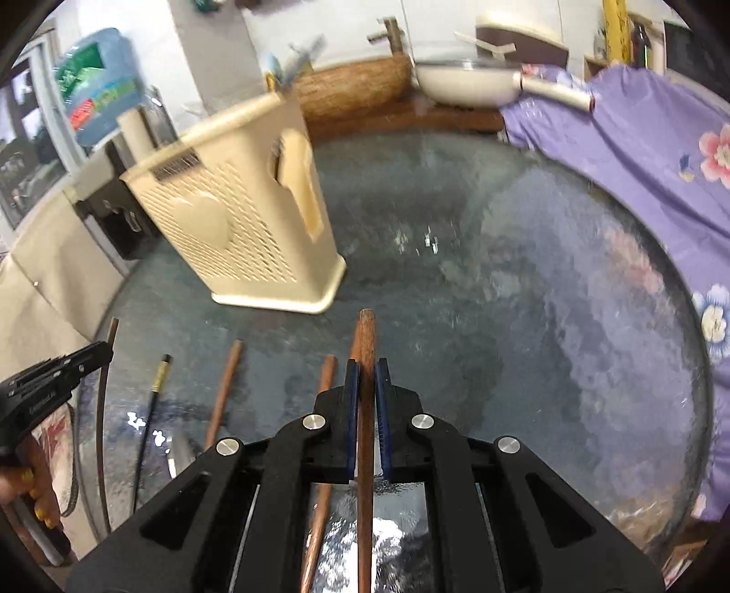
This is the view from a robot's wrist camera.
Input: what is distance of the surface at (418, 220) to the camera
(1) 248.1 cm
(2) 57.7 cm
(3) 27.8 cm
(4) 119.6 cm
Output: (3) 27.8 cm
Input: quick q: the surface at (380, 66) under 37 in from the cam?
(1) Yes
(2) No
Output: (1) Yes
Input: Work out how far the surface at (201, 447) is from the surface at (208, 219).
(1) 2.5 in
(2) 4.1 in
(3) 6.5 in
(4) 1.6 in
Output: (3) 6.5 in
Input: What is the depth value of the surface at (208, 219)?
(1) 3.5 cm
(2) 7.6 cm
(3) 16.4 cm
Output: (3) 16.4 cm
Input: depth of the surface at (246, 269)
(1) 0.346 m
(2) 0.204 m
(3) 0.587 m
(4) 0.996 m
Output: (2) 0.204 m
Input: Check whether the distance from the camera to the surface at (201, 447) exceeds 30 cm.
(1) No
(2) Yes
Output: (1) No
